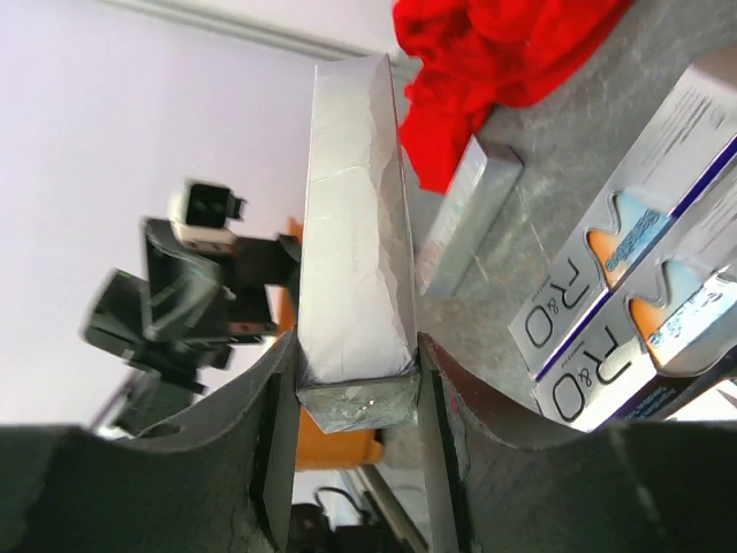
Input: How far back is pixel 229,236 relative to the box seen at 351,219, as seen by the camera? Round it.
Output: 26 cm
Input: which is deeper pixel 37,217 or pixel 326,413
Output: pixel 37,217
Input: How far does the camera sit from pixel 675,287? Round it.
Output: 20 cm
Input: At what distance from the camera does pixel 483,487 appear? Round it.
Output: 6 cm
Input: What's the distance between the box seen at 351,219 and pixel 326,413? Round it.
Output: 6 cm
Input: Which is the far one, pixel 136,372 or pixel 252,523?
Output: pixel 136,372
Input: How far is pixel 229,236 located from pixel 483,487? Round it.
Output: 39 cm
